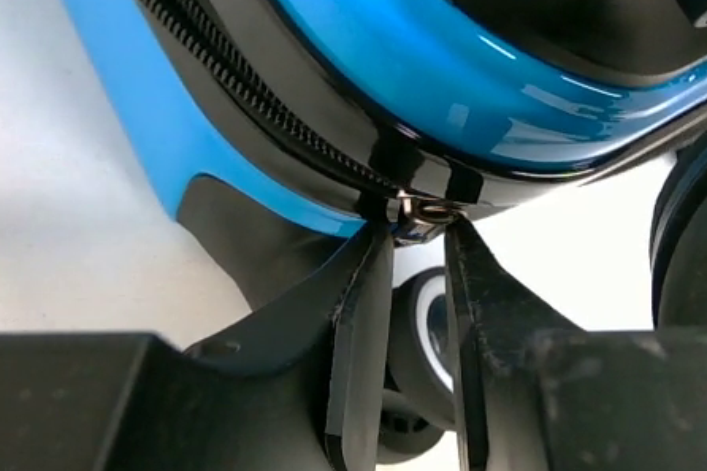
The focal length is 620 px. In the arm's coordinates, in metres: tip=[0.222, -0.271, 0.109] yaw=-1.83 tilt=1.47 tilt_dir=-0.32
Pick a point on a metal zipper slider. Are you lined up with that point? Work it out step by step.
Metal zipper slider: at (424, 206)
Going straight down, the gripper lands at: (416, 230)
Gap right in the picture ≈ -0.008 m
Gap up in the picture ≈ -0.004 m
Picture right, in the arm's axes = (cos(yaw), sin(yaw)) = (cos(-1.83), sin(-1.83)) = (-0.256, -0.967)
Picture up, in the arm's axes = (-sin(yaw), cos(yaw)) = (0.967, -0.256)
Move = gap right · picture right + gap up · picture up = -0.008 · (-0.256, -0.967) + (-0.004) · (0.967, -0.256) = (-0.002, 0.009) m
Goal = tip + move = (0.222, -0.271) + (-0.002, 0.009) = (0.220, -0.262) m
Length of the move = √((-0.002)² + 0.009²) = 0.009 m
Lined up (within 0.02 m)? 0.009 < 0.02, so yes
